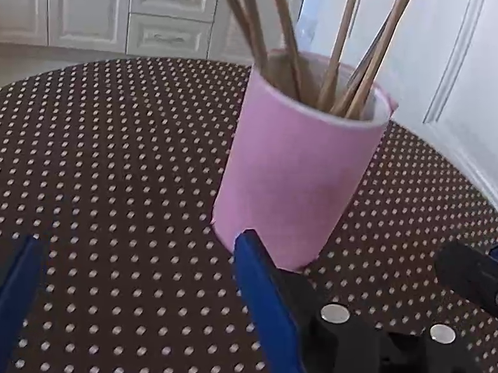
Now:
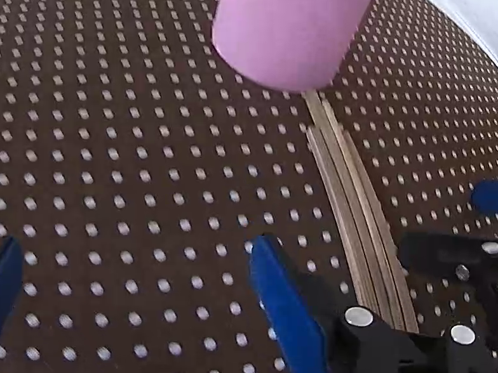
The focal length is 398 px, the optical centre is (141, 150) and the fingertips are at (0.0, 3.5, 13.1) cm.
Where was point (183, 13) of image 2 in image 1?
[188, 187]
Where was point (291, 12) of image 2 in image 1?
[282, 205]
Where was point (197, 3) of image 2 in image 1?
[202, 177]
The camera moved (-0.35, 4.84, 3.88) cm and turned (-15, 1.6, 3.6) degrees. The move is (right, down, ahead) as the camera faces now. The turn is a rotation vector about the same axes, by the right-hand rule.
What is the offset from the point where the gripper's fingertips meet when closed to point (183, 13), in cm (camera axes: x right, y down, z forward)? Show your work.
In image 1: (188, 187)
Lens distortion: too large to triangulate
Depth by eye ≈ 30.0 cm
Right of the camera ≈ 3.3 cm
Down from the camera ≈ -10.9 cm
Offset = (right, down, depth) - fingertips = (3.3, -10.9, 30.0) - (0.0, 3.5, 13.1) = (3.3, -14.4, 16.9) cm
Between the fingers? no
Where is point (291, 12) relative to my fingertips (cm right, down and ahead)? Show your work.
In image 1: (282, 205)
Lens distortion: too large to triangulate
Depth by eye ≈ 21.4 cm
Right of the camera ≈ 8.8 cm
Down from the camera ≈ -8.2 cm
Offset = (right, down, depth) - fingertips = (8.8, -8.2, 21.4) - (0.0, 3.5, 13.1) = (8.8, -11.7, 8.3) cm
Between the fingers? no
